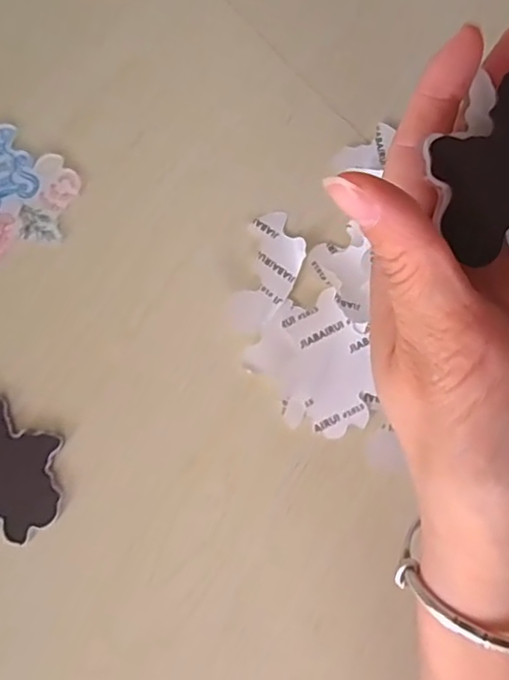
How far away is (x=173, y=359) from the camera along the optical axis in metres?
0.29

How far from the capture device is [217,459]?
292 millimetres

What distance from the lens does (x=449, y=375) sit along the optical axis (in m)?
0.14

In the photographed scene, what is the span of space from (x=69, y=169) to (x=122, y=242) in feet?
0.16

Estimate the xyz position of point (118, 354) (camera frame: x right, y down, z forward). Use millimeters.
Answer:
(-61, 4, 300)

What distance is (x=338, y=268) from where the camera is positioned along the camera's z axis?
0.28 m

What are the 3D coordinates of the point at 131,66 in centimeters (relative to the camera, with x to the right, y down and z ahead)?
(-6.5, -14.3, 30.4)

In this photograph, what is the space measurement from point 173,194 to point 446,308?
193 millimetres

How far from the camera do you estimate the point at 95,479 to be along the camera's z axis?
0.993ft

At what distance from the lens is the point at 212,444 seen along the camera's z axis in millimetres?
292

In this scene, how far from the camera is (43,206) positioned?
310mm

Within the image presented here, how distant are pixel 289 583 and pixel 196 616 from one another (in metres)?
0.04

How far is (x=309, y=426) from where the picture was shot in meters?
0.29

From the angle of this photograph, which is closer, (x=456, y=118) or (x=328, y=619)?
(x=456, y=118)

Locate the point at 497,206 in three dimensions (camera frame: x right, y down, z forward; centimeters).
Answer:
(7.0, -3.8, 16.1)

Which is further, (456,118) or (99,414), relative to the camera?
(99,414)

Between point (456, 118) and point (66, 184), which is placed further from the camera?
point (66, 184)

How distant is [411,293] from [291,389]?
14.9 cm

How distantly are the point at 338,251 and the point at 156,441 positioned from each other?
0.12m

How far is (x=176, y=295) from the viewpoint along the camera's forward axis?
29.7 cm

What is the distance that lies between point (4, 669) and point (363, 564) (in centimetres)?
15.6
